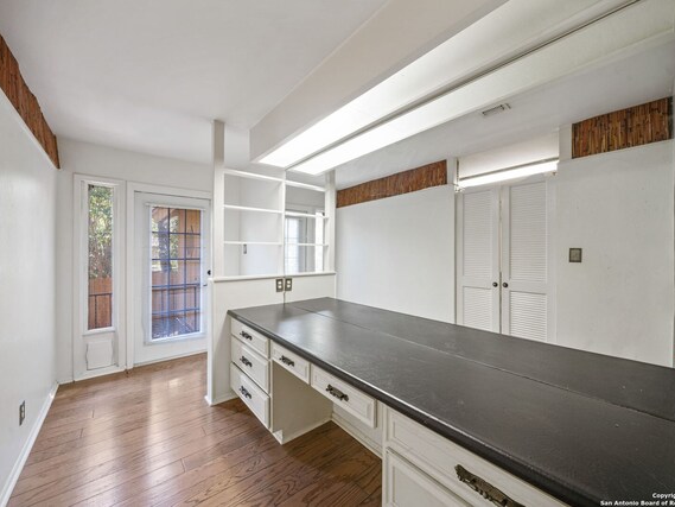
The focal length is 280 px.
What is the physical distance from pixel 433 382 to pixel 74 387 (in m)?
3.31

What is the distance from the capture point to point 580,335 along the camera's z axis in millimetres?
2326

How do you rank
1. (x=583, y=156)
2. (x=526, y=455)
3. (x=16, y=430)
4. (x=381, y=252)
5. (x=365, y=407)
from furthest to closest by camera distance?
(x=381, y=252) > (x=583, y=156) > (x=16, y=430) > (x=365, y=407) > (x=526, y=455)

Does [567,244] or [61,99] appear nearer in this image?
[61,99]

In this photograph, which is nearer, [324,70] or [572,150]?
[324,70]

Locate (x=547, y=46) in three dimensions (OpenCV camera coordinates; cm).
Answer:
(77, -76, 107)

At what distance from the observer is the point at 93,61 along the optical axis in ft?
4.99

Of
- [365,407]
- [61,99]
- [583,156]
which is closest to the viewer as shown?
[365,407]

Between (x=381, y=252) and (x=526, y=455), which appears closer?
(x=526, y=455)

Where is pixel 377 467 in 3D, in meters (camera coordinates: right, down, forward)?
(0.24, 1.29, 1.69)

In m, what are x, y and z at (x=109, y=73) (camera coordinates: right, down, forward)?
(-1.41, -1.11, 1.63)

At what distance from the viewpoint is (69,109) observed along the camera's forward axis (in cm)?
205

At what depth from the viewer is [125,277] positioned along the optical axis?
289 centimetres

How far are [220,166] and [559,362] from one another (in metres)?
2.47

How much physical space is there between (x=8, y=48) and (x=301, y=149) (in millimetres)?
1674

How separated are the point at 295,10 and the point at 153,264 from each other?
2981mm

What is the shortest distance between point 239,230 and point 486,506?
3.76 m

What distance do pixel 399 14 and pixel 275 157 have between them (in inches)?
53.1

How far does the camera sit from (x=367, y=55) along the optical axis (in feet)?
4.32

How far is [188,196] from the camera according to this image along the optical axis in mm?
3294

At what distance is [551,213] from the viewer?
248 cm

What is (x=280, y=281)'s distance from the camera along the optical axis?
2.57 meters

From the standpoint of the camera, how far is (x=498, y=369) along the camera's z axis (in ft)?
3.77
